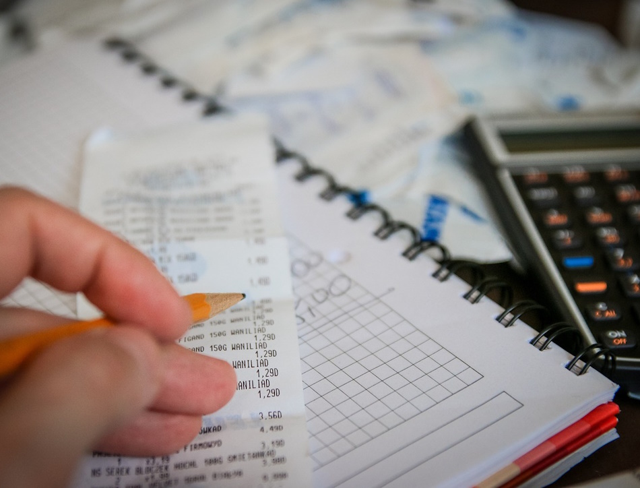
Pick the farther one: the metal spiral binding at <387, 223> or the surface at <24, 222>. metal spiral binding at <387, 223>
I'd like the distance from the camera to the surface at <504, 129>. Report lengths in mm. 294
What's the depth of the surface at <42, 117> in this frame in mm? 305
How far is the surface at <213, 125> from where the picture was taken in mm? 291
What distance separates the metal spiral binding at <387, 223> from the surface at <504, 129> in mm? 64
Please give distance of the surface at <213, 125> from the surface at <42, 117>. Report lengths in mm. 61
